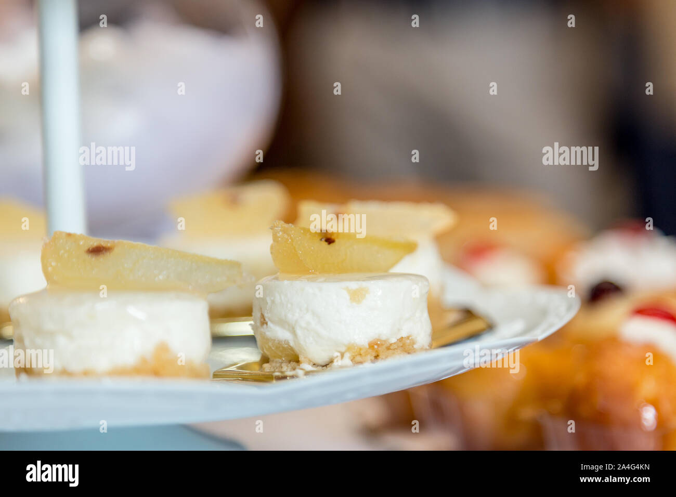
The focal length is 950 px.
The white dessert at (x=115, y=332) appears at a camera distance of 23.5cm.
The golden crust base at (x=351, y=350) appears at a camera distance of 26.0cm.
The caramelized pear slice at (x=131, y=266) appears at a camera distance of 24.0cm.
